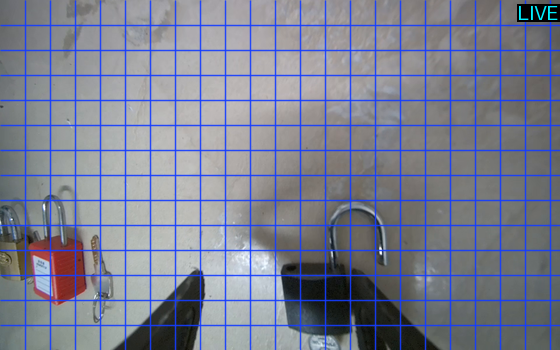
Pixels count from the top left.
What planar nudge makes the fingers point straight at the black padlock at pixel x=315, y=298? 1.9 cm to the right, 0.3 cm down
